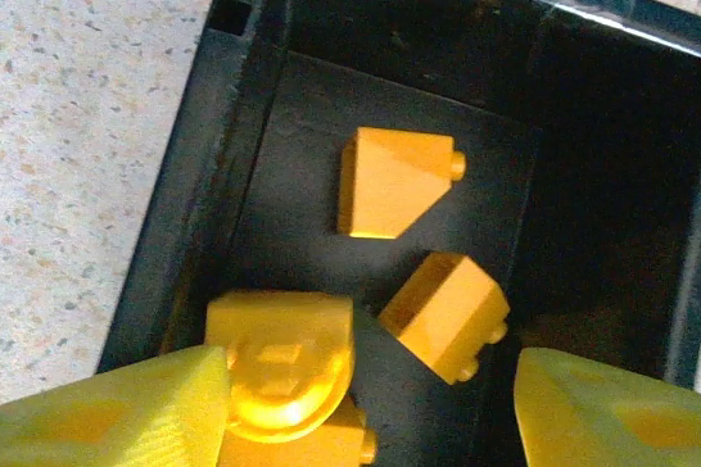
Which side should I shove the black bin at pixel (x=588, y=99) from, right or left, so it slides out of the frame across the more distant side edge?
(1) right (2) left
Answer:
(1) right
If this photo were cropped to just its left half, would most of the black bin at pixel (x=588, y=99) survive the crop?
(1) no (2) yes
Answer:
(1) no
